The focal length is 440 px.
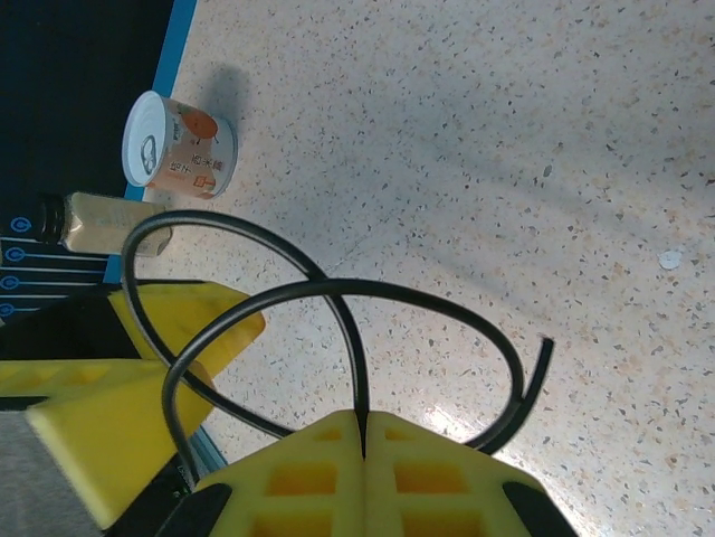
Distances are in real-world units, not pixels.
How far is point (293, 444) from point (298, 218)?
9.81 inches

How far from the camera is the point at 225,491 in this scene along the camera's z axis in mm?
62

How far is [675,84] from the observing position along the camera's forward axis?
0.571 feet

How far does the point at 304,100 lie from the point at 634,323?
0.251 m

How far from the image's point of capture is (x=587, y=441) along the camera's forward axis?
0.188 meters

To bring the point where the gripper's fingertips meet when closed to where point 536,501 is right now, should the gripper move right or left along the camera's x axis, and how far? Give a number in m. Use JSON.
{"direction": "right", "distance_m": 0.022}

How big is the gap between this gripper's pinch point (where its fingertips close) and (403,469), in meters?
0.023

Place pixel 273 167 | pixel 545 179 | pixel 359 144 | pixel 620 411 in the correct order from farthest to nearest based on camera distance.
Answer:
pixel 273 167, pixel 359 144, pixel 545 179, pixel 620 411

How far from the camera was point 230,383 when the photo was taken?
35.7cm

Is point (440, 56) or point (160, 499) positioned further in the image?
point (160, 499)

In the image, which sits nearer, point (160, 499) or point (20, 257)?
point (160, 499)

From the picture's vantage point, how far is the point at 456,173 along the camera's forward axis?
235 millimetres

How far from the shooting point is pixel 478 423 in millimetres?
220

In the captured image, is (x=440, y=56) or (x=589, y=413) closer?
(x=589, y=413)

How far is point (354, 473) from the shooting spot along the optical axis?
66 mm

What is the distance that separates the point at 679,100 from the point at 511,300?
0.106 meters

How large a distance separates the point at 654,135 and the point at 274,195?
0.792 feet

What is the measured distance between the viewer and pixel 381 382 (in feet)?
0.852

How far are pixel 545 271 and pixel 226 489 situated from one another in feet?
0.587

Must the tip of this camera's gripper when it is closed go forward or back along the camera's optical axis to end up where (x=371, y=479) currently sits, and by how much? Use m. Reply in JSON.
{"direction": "back", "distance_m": 0.029}

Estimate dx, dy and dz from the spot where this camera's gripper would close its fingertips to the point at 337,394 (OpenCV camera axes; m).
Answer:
(-0.015, 0.043, 0.189)

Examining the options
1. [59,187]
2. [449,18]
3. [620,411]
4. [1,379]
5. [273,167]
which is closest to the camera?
[1,379]

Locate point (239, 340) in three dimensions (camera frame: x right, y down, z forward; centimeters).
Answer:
(-4.8, 2.7, 17.7)

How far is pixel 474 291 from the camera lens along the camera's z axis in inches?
8.87

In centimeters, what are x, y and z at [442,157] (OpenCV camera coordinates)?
(4.6, -6.4, 24.1)

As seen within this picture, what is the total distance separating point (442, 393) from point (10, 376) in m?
0.186

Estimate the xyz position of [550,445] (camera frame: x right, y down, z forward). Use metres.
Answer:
(0.087, 0.079, 0.198)
